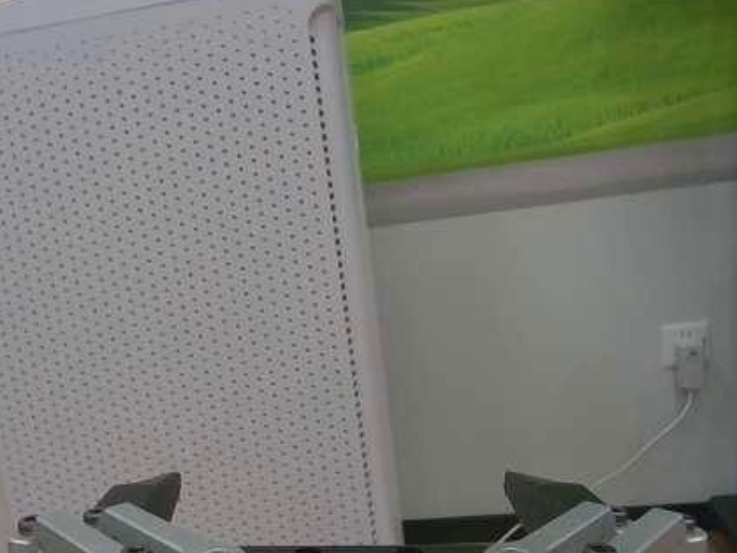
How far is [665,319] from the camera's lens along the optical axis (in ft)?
4.434

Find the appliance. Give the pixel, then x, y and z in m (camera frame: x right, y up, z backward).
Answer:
[146,245], at (-0.274, 0.038, -0.842)

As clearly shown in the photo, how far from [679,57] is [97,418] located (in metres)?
1.136

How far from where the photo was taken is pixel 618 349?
1.366 m

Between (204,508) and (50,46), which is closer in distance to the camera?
(50,46)

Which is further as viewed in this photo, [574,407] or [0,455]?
[574,407]

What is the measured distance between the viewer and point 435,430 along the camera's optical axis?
1414 millimetres

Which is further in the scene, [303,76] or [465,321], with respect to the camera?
[465,321]

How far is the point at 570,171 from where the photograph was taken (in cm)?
132.2

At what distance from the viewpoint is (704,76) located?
4.217ft

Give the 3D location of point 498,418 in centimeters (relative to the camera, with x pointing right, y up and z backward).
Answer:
(26.0, -28.7, -140.1)

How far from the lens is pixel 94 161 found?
2.719ft

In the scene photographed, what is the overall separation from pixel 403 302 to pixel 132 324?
636 millimetres

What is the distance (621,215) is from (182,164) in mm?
852

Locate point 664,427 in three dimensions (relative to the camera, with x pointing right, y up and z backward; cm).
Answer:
(57.5, -29.6, -138.3)

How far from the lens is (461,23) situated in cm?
129.4

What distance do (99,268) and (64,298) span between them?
0.064 metres

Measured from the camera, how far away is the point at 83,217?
2.754 feet
